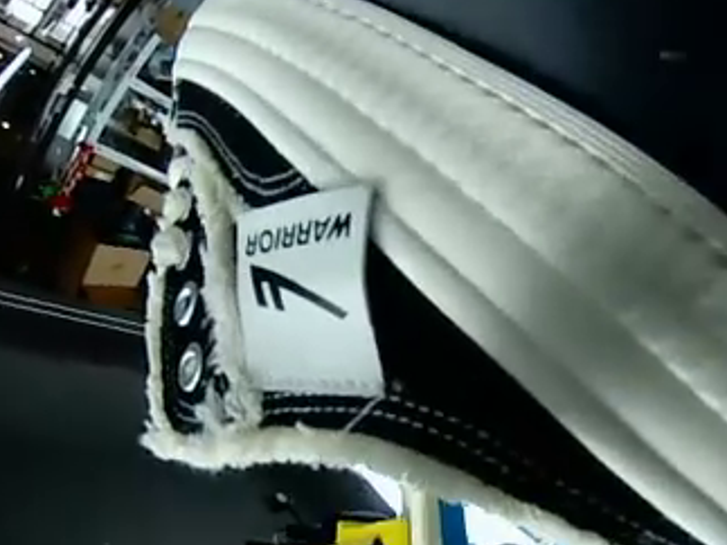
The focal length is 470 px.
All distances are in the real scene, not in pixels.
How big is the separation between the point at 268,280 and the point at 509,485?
2.18 inches

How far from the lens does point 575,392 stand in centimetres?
5.3

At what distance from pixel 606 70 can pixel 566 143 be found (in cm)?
1.4

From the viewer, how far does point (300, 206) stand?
0.082 m

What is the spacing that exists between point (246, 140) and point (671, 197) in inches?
3.59

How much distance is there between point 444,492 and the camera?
64 millimetres

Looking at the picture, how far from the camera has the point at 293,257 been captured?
0.272 ft

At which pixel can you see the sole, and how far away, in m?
[543,293], 0.057 m

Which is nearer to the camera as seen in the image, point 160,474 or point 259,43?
point 259,43

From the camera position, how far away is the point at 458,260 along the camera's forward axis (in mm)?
65

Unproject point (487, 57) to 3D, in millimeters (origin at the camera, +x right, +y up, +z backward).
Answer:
(17, 36, -71)

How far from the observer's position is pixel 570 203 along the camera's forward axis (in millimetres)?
56

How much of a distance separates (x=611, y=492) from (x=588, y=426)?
1.0 centimetres

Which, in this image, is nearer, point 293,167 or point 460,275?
point 460,275

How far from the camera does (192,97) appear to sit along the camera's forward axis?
0.454 ft

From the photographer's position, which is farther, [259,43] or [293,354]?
[259,43]

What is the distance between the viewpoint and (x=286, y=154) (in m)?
0.093

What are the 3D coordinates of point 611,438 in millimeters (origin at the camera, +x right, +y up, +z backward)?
(30, -21, -50)
